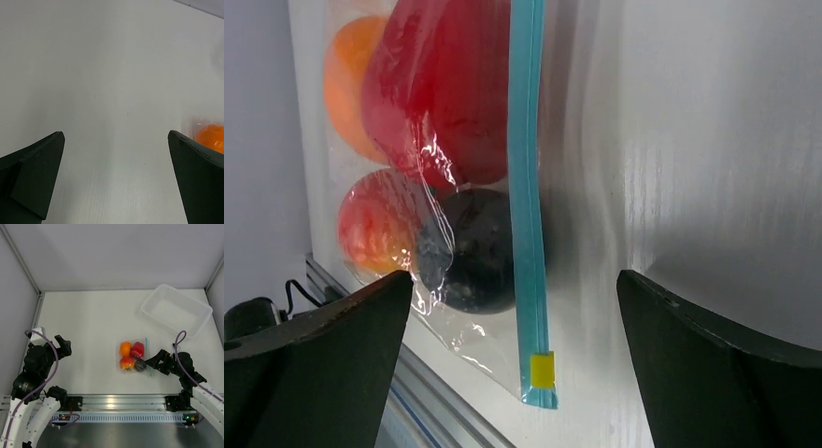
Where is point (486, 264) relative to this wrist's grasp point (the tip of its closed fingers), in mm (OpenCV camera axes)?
(-13, -4, 14)

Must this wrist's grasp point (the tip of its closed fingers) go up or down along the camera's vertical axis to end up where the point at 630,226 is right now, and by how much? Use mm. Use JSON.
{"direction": "up", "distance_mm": 20}

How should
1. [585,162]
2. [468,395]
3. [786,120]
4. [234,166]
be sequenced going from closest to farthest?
[786,120]
[585,162]
[468,395]
[234,166]

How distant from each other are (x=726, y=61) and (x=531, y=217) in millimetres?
87

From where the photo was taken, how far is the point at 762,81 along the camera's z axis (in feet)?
0.357

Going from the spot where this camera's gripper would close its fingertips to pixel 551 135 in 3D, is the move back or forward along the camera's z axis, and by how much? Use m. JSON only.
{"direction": "forward", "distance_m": 0.029}

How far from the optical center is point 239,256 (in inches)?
26.82

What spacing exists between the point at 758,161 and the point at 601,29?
82 mm

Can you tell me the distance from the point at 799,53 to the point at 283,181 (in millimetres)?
815

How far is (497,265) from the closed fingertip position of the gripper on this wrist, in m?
0.017

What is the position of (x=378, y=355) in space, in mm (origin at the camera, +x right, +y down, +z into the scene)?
(-45, 40, 113)

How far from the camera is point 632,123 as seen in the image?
14.4 cm

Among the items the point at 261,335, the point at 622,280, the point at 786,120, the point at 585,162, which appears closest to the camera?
the point at 261,335

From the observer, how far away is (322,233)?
0.599 metres

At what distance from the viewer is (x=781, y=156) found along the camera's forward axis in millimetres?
107

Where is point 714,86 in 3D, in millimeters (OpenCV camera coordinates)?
(63, -46, 119)

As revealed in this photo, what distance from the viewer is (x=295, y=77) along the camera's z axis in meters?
0.688

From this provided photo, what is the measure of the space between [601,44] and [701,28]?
42 mm

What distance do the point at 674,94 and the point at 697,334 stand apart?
8.6cm

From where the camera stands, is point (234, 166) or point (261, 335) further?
point (234, 166)

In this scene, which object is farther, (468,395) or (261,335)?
(468,395)

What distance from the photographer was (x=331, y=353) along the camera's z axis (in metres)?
0.085

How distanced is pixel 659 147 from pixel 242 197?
781 millimetres

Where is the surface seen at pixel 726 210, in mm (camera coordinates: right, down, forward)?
(68, -6, 121)

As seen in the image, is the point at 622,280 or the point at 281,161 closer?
the point at 622,280

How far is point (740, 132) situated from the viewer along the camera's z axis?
11.5 cm

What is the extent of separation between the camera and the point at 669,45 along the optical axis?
129mm
